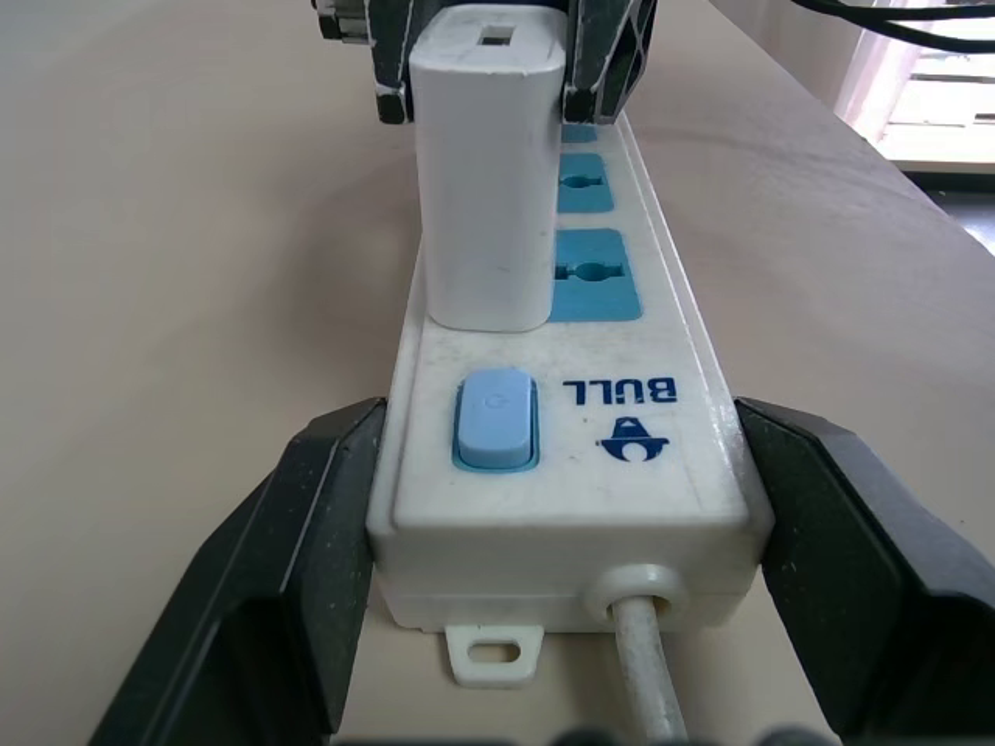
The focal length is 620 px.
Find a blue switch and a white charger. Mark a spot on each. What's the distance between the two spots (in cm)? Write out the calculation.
Blue switch: at (495, 421), depth ~ 9.3 cm
White charger: at (482, 168), depth ~ 9.0 cm
Difference in the image plane ~ 3.8 cm
Depth difference = 9.3 - 9.0 = 0.3 cm
Distance = sqrt(difference in the image plane**2 + depth difference**2) = sqrt(3.8**2 + 0.3**2) = 3.8 cm
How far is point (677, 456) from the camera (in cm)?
9.2
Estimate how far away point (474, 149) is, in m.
0.088
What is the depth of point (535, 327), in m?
0.113
